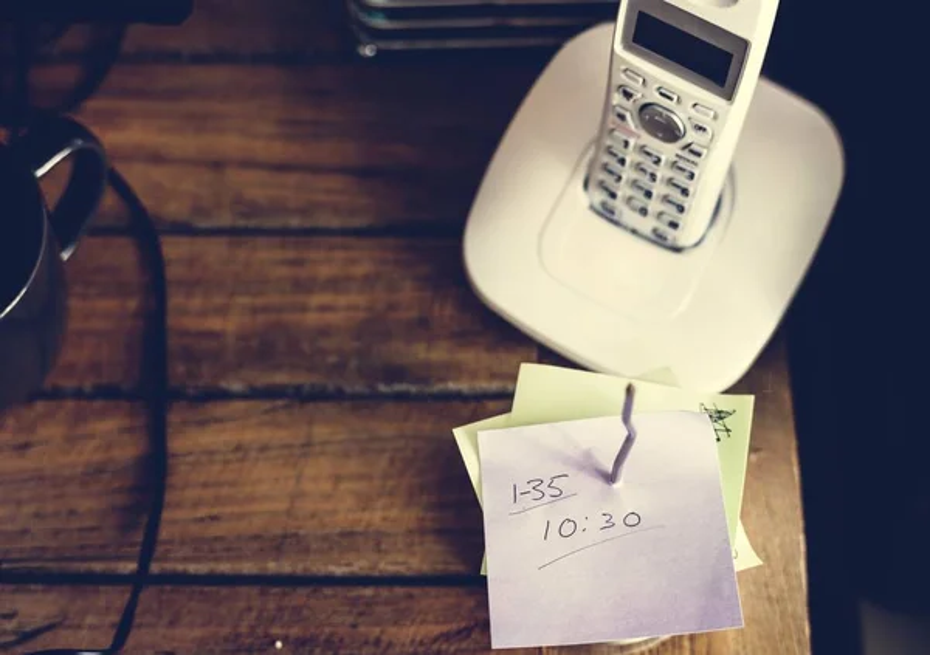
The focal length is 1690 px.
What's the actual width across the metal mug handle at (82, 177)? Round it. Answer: About 2 centimetres.
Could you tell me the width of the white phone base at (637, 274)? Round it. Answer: About 12 centimetres.
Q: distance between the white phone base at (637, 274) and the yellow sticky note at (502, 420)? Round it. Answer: About 7 centimetres.
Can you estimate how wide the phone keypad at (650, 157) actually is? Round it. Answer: About 3 centimetres.
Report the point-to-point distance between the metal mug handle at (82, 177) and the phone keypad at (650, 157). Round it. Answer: About 18 centimetres.
